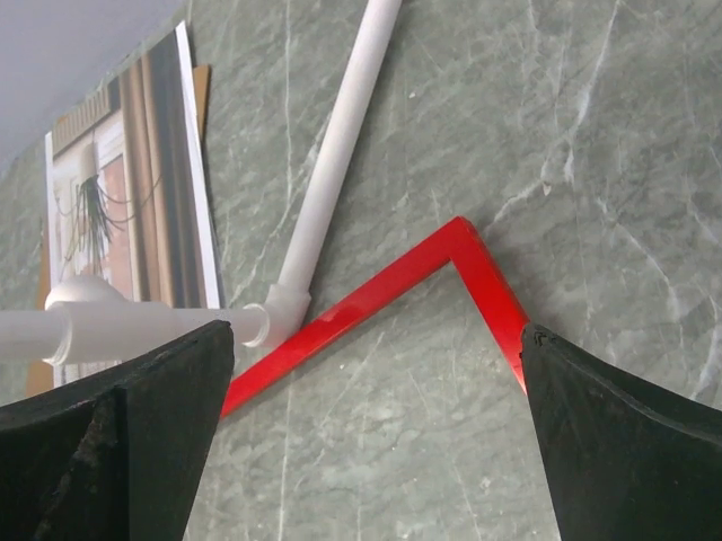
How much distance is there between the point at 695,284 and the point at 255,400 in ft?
1.126

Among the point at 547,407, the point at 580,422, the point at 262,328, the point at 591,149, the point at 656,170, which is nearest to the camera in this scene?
the point at 580,422

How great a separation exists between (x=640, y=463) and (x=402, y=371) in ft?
0.938

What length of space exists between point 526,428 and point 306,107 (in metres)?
0.320

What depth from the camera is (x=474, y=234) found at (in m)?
0.311

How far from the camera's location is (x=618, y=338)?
0.912 ft

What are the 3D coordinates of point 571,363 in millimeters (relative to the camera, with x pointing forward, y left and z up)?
(103, -46, -20)

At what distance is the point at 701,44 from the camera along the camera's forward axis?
0.270 m

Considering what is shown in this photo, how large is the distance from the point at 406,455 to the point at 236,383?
15.6 cm

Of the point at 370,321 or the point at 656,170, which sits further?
the point at 370,321

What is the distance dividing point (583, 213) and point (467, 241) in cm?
7.4

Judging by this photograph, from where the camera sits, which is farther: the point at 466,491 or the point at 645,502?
the point at 466,491

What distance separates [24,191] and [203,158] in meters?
0.389

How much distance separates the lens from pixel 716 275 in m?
0.254

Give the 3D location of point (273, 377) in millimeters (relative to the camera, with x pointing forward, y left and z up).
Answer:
(391, 68, -84)

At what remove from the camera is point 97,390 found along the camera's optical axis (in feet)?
0.300

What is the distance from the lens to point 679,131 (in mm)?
272

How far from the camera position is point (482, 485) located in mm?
313

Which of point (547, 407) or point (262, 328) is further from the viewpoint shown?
point (262, 328)

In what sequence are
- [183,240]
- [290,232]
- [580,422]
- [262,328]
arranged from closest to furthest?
1. [580,422]
2. [262,328]
3. [290,232]
4. [183,240]

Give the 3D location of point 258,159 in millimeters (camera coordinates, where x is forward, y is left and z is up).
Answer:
(466, 95, 104)

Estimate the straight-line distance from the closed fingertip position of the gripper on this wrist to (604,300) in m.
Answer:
0.196

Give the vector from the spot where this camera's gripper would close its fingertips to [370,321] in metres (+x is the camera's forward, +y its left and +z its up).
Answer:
(0.226, -0.004, -0.021)

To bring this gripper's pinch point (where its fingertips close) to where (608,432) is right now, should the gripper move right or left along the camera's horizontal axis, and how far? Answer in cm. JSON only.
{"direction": "right", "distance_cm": 4.0}

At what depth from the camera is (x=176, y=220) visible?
516mm

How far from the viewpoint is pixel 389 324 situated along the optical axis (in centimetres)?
36.6

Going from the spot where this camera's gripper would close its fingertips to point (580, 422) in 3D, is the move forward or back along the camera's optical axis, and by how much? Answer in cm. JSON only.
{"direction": "back", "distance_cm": 5.2}
